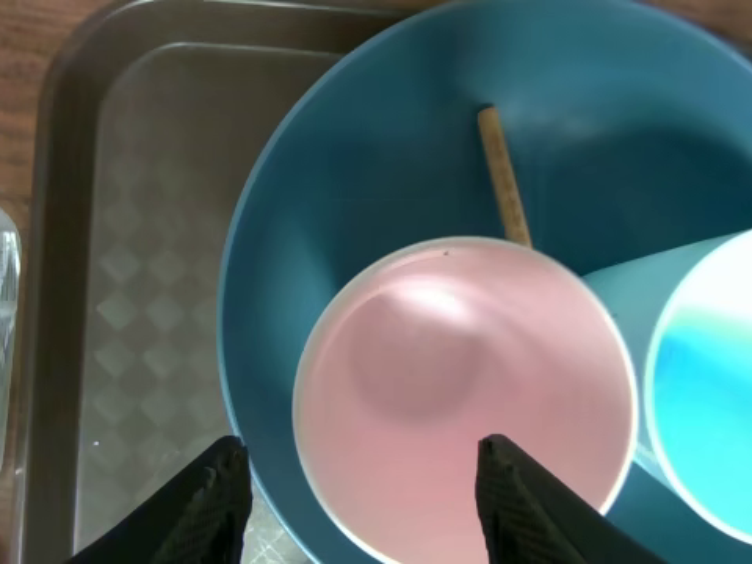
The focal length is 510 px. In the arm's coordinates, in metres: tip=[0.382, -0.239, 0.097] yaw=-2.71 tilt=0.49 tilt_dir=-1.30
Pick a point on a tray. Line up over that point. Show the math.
Tray: pixel (182, 75)
Where the gripper would land: (345, 431)
Error right in the picture ≈ -0.059 m
Error up in the picture ≈ 0.115 m
Picture right, in the arm's axes = (cos(yaw), sin(yaw)) = (cos(-2.71), sin(-2.71)) = (-0.908, -0.418)
Picture up, in the arm's axes = (-sin(yaw), cos(yaw)) = (0.418, -0.908)
Move = error right * picture right + error up * picture up = -0.059 * (-0.908, -0.418) + 0.115 * (0.418, -0.908) = (0.102, -0.080) m
Goal = tip + move = (0.382, -0.239) + (0.102, -0.080) = (0.484, -0.319) m
Distance to move = sqrt(0.102^2 + (-0.080)^2) = 0.130 m
Lined up before the move (within 0.02 m)? 0.130 >= 0.02, so no
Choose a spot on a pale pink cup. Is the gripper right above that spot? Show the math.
Pale pink cup: pixel (467, 350)
Where the gripper would land: (345, 431)
Error right in the picture ≈ 0.047 m
Error up in the picture ≈ 0.011 m
Picture right, in the arm's axes = (cos(yaw), sin(yaw)) = (cos(-2.71), sin(-2.71)) = (-0.908, -0.418)
Picture up, in the arm's axes = (-sin(yaw), cos(yaw)) = (0.418, -0.908)
Move = error right * picture right + error up * picture up = 0.047 * (-0.908, -0.418) + 0.011 * (0.418, -0.908) = (-0.038, -0.030) m
Goal = tip + move = (0.382, -0.239) + (-0.038, -0.030) = (0.344, -0.269) m
Distance to move = sqrt((-0.038)^2 + (-0.030)^2) = 0.048 m
Lined up (within 0.02 m)? 0.048 >= 0.02, so no
